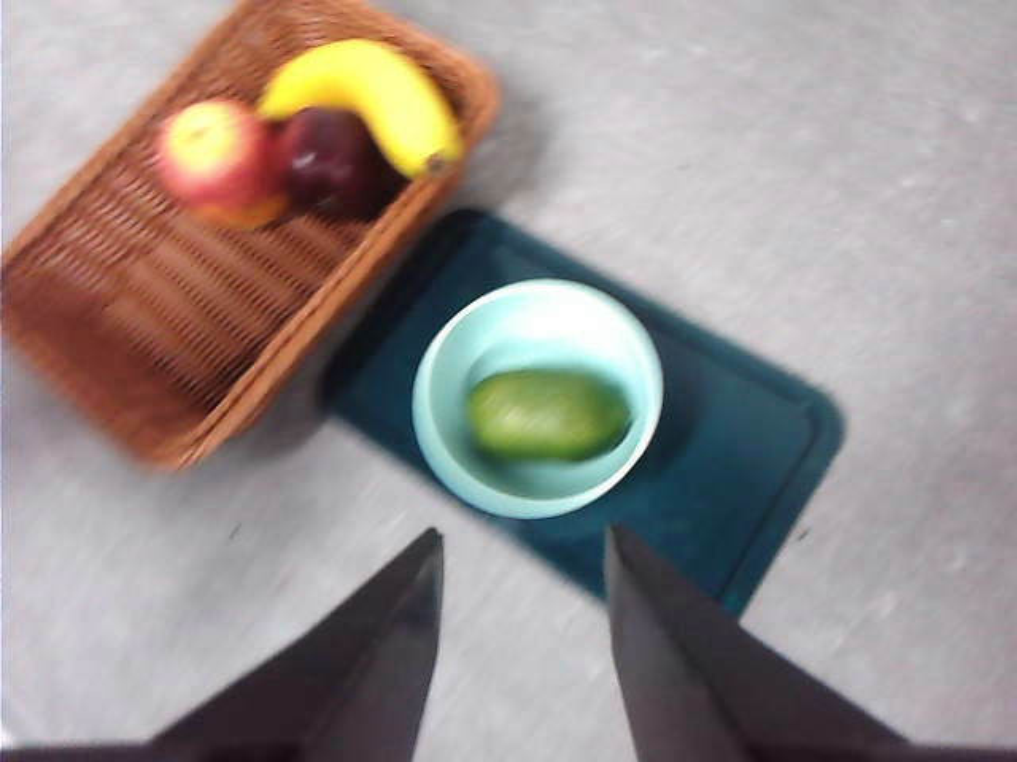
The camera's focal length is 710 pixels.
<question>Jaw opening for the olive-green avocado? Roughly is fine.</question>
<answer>2 inches</answer>
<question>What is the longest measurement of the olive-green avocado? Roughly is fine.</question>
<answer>3 inches</answer>
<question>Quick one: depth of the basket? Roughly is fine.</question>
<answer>18 inches</answer>
